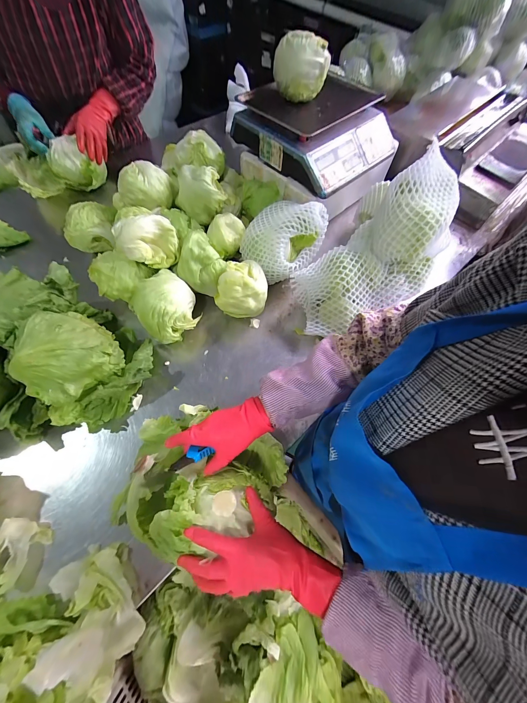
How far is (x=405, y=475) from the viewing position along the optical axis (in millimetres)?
223

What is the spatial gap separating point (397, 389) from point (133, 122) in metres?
1.193

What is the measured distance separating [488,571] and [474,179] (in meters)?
1.140

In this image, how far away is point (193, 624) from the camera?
1.702 feet

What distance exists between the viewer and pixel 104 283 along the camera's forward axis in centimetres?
58.0

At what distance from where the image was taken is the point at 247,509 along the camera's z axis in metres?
0.367

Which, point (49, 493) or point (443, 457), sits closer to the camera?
point (443, 457)

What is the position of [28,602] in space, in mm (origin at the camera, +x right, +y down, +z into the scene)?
(-339, 363, 386)

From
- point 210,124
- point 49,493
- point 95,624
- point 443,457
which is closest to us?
point 443,457

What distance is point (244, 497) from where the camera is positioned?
373 millimetres

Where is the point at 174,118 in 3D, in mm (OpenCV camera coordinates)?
(-584, -1535, 1763)

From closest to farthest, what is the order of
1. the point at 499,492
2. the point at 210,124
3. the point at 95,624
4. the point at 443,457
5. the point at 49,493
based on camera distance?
the point at 499,492
the point at 443,457
the point at 95,624
the point at 49,493
the point at 210,124

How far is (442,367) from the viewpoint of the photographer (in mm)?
215

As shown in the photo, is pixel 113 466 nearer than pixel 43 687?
No

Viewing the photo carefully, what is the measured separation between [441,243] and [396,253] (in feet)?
0.312

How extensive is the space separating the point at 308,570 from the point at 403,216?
0.600 meters

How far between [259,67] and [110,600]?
2.784 metres

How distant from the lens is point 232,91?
1126mm

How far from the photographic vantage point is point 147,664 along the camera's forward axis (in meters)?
0.472

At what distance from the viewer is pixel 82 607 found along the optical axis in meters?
0.365

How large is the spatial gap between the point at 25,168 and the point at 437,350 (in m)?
1.213

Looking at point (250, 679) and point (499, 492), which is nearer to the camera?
point (499, 492)

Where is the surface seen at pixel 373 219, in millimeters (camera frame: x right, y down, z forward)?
(270, -323, 654)
